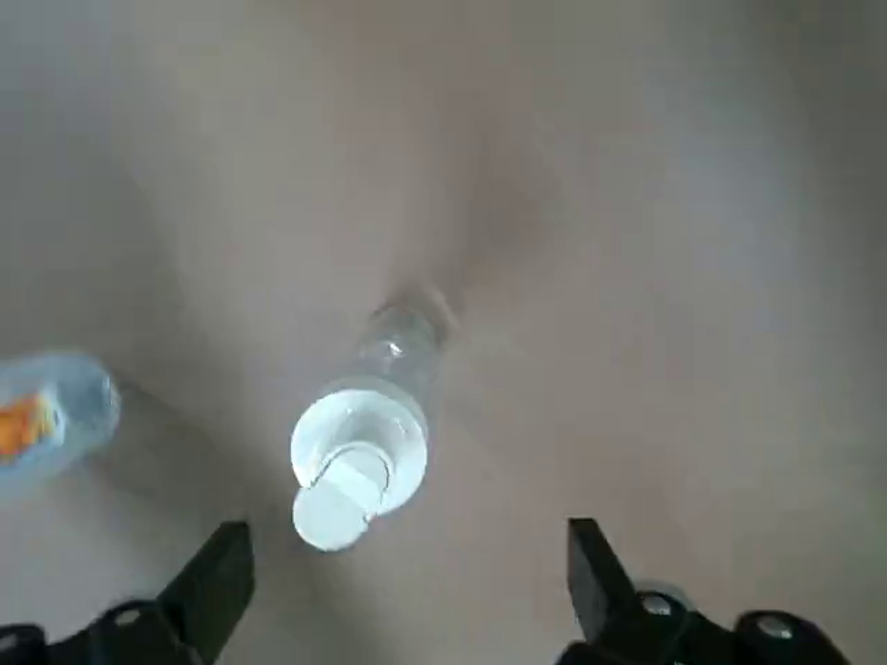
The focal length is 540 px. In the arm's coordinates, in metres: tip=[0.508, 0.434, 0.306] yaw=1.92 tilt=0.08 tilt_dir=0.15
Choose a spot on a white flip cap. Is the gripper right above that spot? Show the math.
White flip cap: pixel (334, 511)
Spot straight below the gripper: (442, 329)
Error right in the picture ~ -0.035 m
Error up in the picture ~ -0.022 m
Picture right, in the arm's axes = (cos(yaw), sin(yaw)) = (cos(1.92), sin(1.92)) = (-0.342, 0.940)
Picture up, in the arm's axes = (-sin(yaw), cos(yaw)) = (-0.940, -0.342)
Move = error right * picture right + error up * picture up = -0.035 * (-0.342, 0.940) + (-0.022) * (-0.940, -0.342) = (0.033, -0.025) m
Goal = tip + move = (0.508, 0.434) + (0.033, -0.025) = (0.541, 0.409) m
Distance to move = sqrt(0.033**2 + (-0.025)**2) = 0.041 m
Lined up (within 0.02 m)? 0.041 >= 0.02, so no
